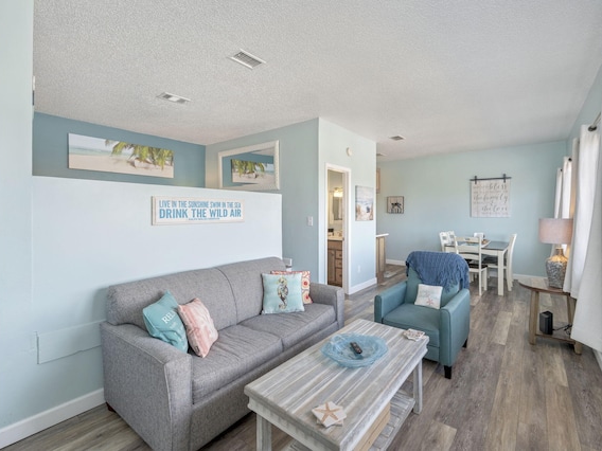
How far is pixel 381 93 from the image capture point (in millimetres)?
3292

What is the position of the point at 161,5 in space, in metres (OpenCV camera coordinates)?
(-0.92, -1.46, 1.99)

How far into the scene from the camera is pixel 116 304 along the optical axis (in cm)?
201

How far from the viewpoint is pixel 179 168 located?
18.9ft

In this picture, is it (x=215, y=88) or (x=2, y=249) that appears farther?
(x=215, y=88)

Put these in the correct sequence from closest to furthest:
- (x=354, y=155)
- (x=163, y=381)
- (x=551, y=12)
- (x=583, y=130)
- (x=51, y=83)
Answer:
1. (x=163, y=381)
2. (x=551, y=12)
3. (x=583, y=130)
4. (x=51, y=83)
5. (x=354, y=155)

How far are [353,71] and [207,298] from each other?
2443 mm

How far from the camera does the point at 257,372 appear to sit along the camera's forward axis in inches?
77.5

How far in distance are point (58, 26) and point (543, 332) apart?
5086 millimetres

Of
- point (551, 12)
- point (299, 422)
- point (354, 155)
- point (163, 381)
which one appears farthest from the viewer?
point (354, 155)

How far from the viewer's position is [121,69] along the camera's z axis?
288cm

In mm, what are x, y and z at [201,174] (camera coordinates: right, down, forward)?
(-2026, -1062, 6145)

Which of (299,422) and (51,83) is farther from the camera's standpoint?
(51,83)

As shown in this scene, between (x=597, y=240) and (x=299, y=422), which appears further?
(x=597, y=240)

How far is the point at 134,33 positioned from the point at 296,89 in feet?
5.07

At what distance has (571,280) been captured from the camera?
8.04 ft

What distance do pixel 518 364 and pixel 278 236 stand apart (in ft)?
8.80

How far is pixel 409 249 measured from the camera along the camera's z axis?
23.6ft

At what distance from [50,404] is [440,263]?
10.7 ft

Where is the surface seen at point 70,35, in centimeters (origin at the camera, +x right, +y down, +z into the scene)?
(-177, -147, 234)

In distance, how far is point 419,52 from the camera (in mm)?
2438

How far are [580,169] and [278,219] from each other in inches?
120

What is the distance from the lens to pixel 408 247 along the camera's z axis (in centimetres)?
722
